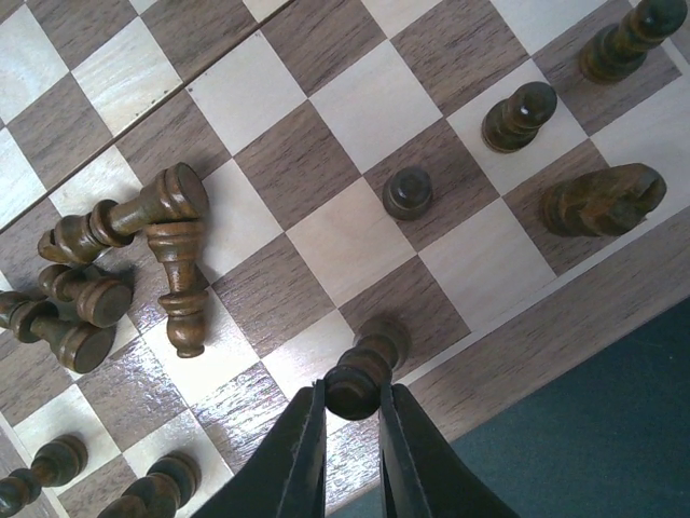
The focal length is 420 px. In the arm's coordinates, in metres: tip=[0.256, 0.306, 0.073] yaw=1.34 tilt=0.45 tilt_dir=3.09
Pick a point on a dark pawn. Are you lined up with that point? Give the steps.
Dark pawn: at (511, 124)
Going straight down, the gripper lands at: (352, 407)
Error right in the image ≈ 0.041 m
Error up in the image ≈ 0.068 m
Image right, in the arm's axes = (cos(yaw), sin(yaw)) = (cos(1.34), sin(1.34)) = (0.229, 0.973)
Image up, in the arm's axes = (-sin(yaw), cos(yaw)) = (-0.973, 0.229)
Move = error right · image right + error up · image up = 0.041 · (0.229, 0.973) + 0.068 · (-0.973, 0.229) = (-0.057, 0.055) m
Target = tip + move = (0.256, 0.306) + (-0.057, 0.055) = (0.199, 0.361) m
Length of the move = √((-0.057)² + 0.055²) = 0.079 m
Lined up (within 0.02 m)? 0.079 ≥ 0.02, so no
